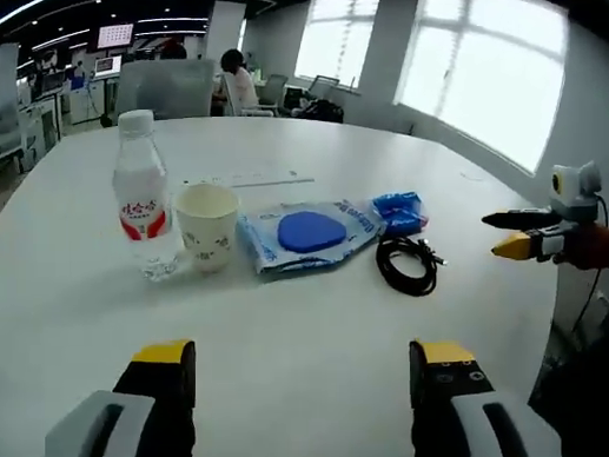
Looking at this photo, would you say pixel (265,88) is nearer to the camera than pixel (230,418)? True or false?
False
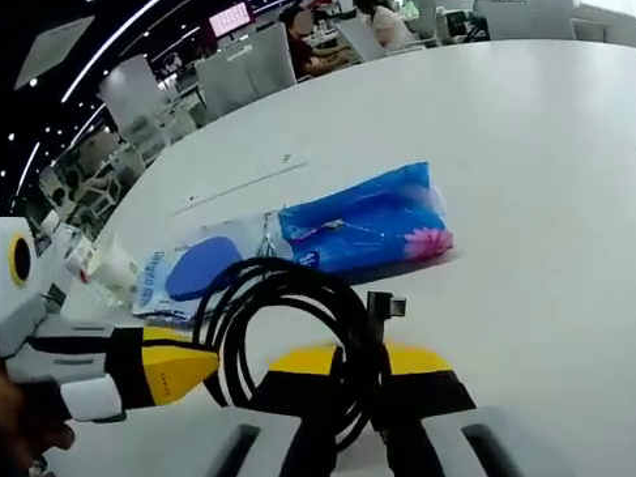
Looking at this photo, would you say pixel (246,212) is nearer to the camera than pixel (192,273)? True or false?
False
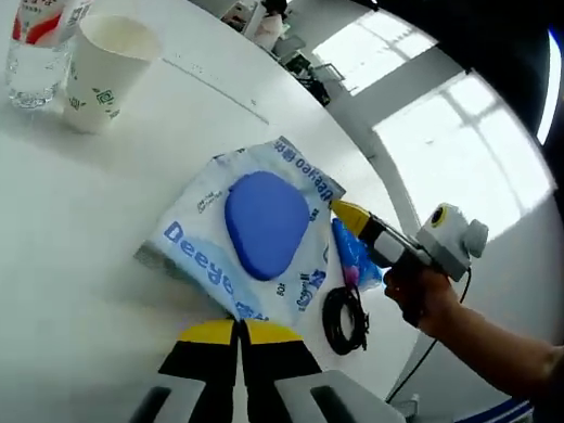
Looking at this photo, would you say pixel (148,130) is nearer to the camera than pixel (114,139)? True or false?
False
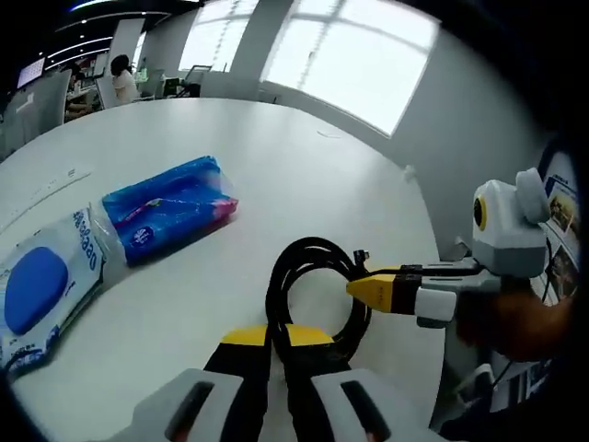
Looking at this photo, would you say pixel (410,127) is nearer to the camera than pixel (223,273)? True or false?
False
